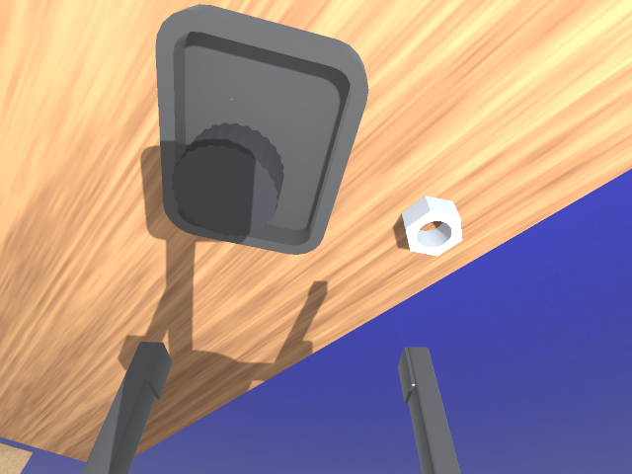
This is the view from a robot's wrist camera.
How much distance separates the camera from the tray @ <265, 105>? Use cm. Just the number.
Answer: 18.7
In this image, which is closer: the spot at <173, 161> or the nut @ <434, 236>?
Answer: spot at <173, 161>
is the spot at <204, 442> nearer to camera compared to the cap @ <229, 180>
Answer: no
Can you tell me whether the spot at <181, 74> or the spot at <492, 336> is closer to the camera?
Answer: spot at <181, 74>
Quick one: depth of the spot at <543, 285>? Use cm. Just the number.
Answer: 128.6
